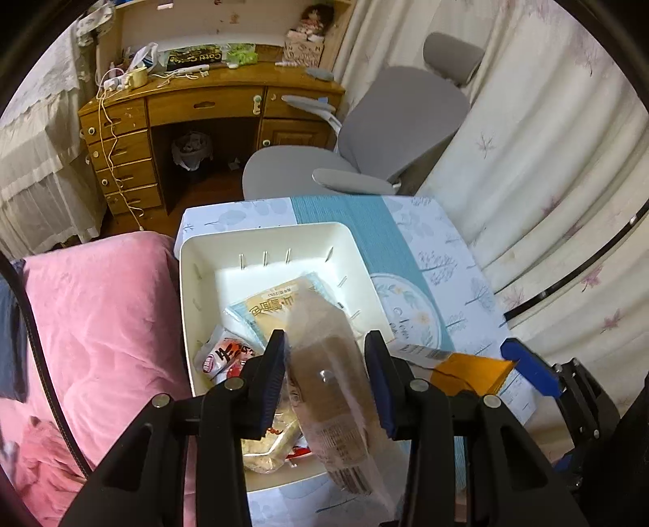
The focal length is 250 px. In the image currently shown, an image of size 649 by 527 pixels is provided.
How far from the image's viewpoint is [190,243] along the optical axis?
0.30 m

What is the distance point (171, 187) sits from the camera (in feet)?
3.83

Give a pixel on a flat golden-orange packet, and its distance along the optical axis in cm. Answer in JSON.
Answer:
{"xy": [471, 373], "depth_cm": 13.0}

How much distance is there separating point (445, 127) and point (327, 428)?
730 millimetres

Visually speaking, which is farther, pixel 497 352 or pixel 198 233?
pixel 497 352

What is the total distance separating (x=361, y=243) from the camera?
495 mm

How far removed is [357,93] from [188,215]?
2.905 feet

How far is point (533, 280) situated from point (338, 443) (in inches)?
23.15

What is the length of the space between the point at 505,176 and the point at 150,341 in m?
0.90

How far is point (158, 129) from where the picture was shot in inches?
32.46

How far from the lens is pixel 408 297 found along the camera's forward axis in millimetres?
458

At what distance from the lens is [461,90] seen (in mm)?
536

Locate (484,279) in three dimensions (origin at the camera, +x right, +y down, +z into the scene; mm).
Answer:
(421, 10, 558)

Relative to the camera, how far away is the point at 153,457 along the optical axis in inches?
1.55

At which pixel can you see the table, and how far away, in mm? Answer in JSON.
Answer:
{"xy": [426, 243], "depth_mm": 554}

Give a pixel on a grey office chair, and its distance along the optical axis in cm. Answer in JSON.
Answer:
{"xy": [385, 134], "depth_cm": 71.8}

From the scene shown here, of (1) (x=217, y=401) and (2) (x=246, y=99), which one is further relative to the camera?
(2) (x=246, y=99)

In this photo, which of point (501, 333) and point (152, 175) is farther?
point (152, 175)

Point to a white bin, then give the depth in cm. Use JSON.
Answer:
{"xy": [264, 233], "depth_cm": 34.8}

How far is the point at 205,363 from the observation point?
0.840 ft

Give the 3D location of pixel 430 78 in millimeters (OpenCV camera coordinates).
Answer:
(355, -651, 581)

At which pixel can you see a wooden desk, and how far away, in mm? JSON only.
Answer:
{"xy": [203, 106], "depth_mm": 750}
